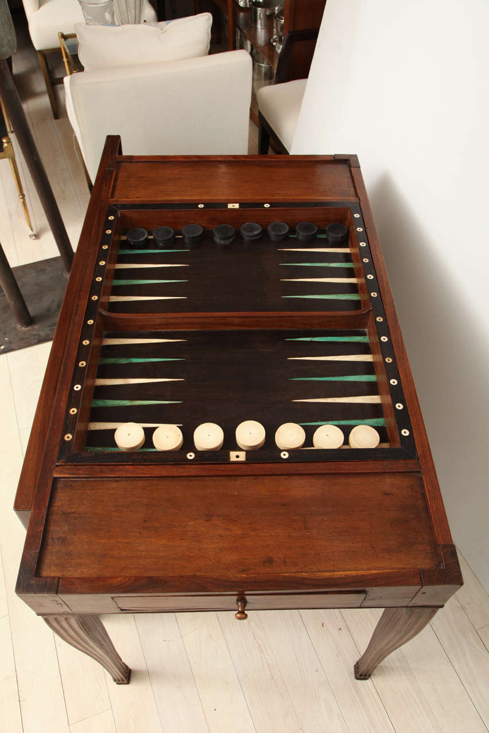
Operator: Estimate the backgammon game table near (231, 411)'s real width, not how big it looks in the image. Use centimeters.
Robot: Approx. 71.9 cm
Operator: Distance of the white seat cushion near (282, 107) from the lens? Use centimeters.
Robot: Approx. 237.7 cm
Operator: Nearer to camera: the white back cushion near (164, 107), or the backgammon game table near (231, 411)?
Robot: The backgammon game table
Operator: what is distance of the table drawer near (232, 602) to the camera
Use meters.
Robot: Approx. 1.277 m
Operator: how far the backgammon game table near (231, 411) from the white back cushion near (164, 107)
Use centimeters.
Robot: Approx. 116.3 cm
